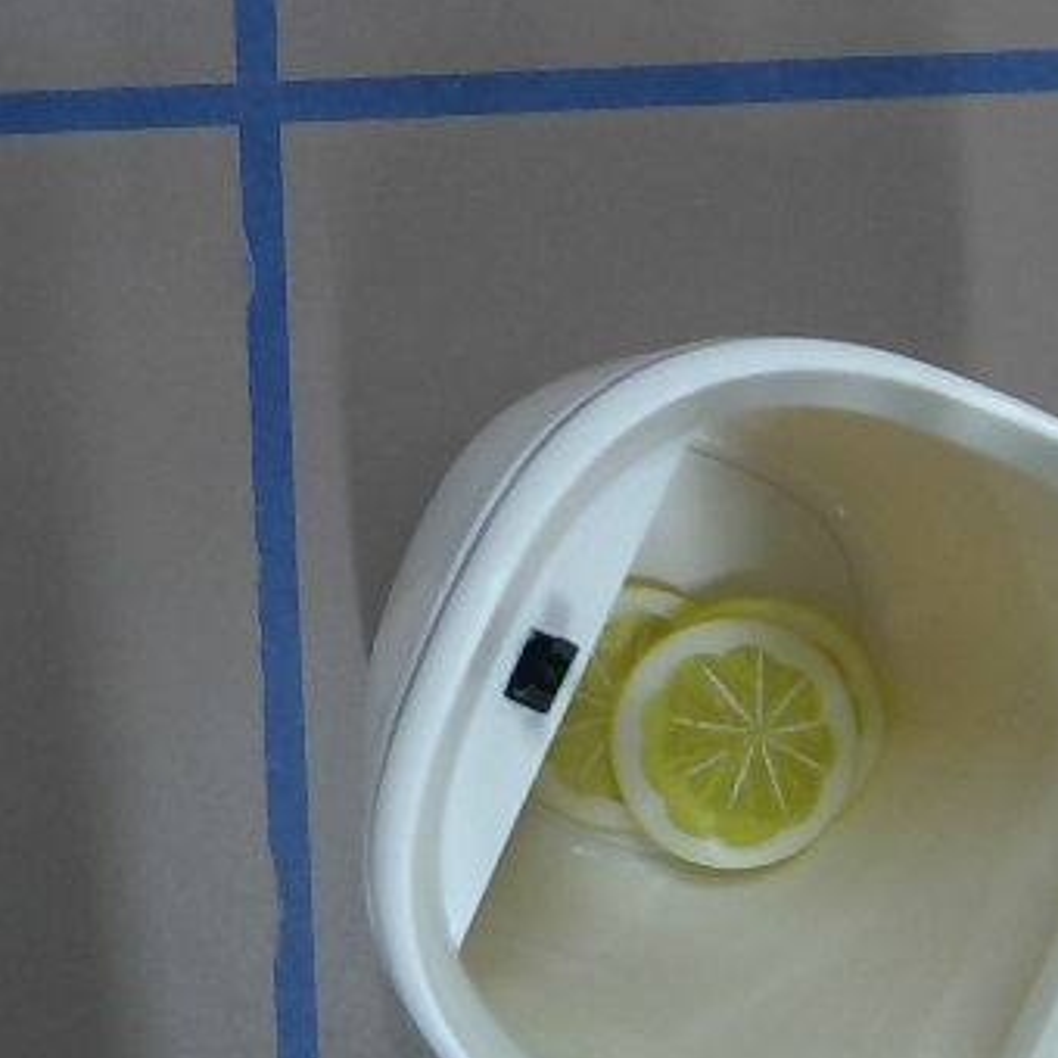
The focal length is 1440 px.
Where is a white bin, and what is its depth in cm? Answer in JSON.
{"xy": [1006, 981], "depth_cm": 25.5}
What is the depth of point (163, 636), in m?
0.346
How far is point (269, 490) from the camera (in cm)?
34.5
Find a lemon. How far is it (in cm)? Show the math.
Position in the image: (577, 776)
Opposite edges: (580, 824), (639, 578)
Size in pixels = √((639 − 580)² + (824 − 578)²) = 253 px
Actual size ≈ 6.1 cm
Depth = focal length × actual size ÷ size in pixels = 1440 × 6.1 ÷ 253 = 34.7 cm
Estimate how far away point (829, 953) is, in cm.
31.9
